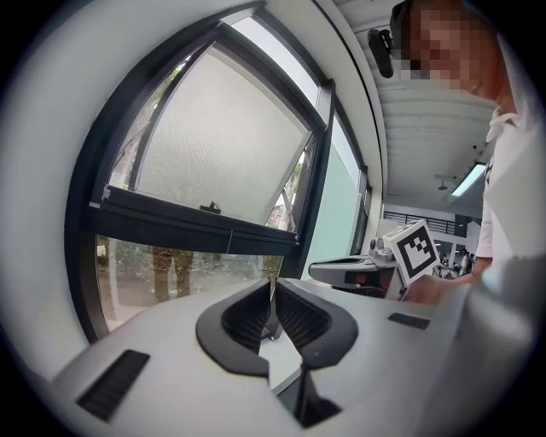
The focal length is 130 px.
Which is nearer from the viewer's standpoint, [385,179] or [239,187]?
[239,187]

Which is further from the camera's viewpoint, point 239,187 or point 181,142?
point 239,187

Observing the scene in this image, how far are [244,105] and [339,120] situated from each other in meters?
1.258

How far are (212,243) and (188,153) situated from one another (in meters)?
0.447

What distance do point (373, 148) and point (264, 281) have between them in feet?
7.681

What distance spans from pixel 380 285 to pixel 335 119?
5.357 ft

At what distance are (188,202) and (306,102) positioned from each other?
84.6cm

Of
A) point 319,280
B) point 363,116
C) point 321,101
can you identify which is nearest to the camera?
point 319,280

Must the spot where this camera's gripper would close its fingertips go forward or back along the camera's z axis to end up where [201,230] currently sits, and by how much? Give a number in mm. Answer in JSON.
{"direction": "forward", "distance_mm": 246}

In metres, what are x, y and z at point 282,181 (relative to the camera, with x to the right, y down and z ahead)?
(0.077, -0.253, 0.881)

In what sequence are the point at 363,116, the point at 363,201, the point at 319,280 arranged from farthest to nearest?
the point at 363,201
the point at 363,116
the point at 319,280

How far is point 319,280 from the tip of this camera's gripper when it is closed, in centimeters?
10.6

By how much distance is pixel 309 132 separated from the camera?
79.8 cm

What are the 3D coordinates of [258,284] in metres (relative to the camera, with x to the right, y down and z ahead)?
(-0.010, 0.053, 0.094)

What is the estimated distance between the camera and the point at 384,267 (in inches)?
5.22

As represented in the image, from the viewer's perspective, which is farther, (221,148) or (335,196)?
(335,196)

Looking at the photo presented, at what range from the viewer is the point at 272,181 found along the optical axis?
85.4cm

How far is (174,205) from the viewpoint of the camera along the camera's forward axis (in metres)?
0.302

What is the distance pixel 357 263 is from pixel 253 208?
29.31 inches

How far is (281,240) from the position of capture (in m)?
0.622

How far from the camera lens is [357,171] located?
1.954 metres

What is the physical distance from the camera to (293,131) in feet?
2.508

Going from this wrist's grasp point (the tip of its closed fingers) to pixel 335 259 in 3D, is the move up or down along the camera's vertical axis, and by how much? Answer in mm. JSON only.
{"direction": "down", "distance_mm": 27}

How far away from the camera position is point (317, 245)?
3.643 feet

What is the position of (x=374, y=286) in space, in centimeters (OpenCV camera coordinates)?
(14.4, 9.6, 13.9)

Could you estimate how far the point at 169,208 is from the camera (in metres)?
0.294

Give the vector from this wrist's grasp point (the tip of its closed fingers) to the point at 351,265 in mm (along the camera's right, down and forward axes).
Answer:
(110, 17, 55)
